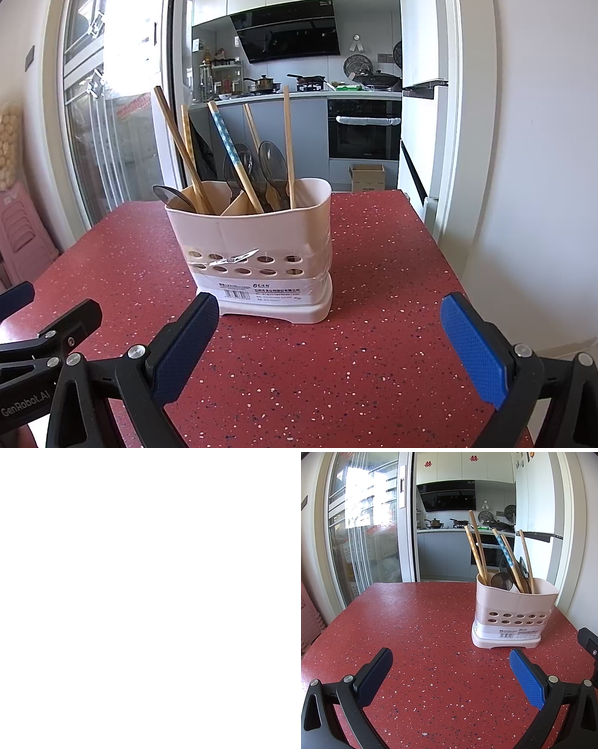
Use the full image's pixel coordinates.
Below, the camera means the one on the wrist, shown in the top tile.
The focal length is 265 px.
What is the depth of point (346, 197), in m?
0.561
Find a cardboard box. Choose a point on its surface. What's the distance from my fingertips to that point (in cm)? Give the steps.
Where the fingertips would meet: at (331, 292), depth ~ 12.9 cm
Cardboard box: at (367, 178), depth ~ 181.9 cm
Ahead = object depth - fingertip depth = 181.9 - 12.9 = 169.0 cm
Right of the fingertips ~ 26.8 cm
Down from the fingertips ~ -32.6 cm
Distance = sqrt(ahead**2 + right**2 + down**2) = sqrt(169.0**2 + 26.8**2 + (-32.6)**2) = 174.2 cm
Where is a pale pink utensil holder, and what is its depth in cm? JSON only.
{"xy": [254, 252], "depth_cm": 21.9}
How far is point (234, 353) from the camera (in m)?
0.223
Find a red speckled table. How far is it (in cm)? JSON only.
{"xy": [336, 355], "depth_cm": 22.3}
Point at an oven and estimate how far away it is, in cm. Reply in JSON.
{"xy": [363, 132], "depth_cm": 184.5}
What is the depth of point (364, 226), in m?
0.446
